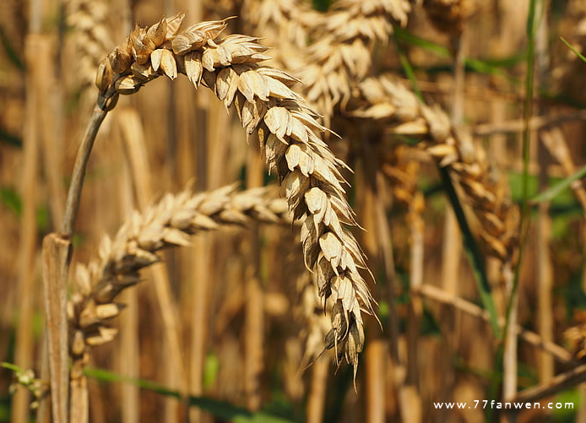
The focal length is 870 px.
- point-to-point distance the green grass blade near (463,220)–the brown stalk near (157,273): 9.9cm
